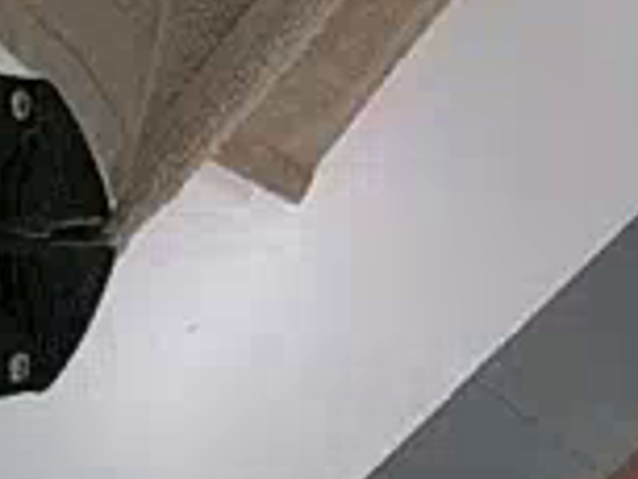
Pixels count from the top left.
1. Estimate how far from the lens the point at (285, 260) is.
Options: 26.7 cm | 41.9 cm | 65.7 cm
41.9 cm
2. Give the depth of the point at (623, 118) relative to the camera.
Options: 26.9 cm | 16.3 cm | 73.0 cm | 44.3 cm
44.3 cm
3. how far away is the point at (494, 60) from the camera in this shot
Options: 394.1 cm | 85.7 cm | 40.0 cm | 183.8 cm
40.0 cm
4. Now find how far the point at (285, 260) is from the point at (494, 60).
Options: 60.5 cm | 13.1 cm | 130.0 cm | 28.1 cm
13.1 cm
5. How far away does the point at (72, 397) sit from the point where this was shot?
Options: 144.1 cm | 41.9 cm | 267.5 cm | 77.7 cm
41.9 cm
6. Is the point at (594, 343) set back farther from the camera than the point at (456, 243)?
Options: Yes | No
Yes
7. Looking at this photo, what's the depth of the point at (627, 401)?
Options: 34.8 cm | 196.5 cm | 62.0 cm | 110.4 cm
196.5 cm
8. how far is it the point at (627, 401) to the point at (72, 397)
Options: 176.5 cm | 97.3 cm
176.5 cm
